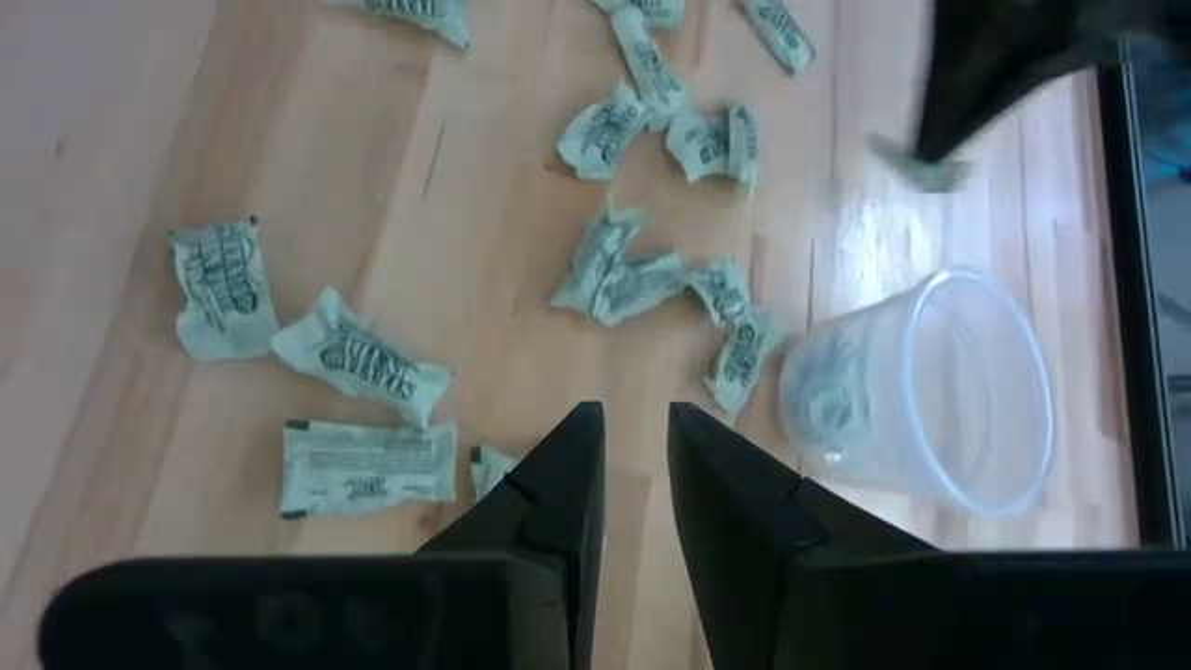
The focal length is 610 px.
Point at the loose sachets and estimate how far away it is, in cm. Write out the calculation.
Location: (363, 360)
Edge pixels: (300, 319), (432, 413)
Span in pixels = sqrt((432 - 300)^2 + (413 - 319)^2) = 162 px
True span ≈ 5.4 cm
Depth = focal length * true span / span in pixels = 610 * 5.4 / 162 = 20.3 cm
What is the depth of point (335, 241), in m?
0.219
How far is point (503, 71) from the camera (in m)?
0.266
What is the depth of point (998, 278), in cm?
42.9
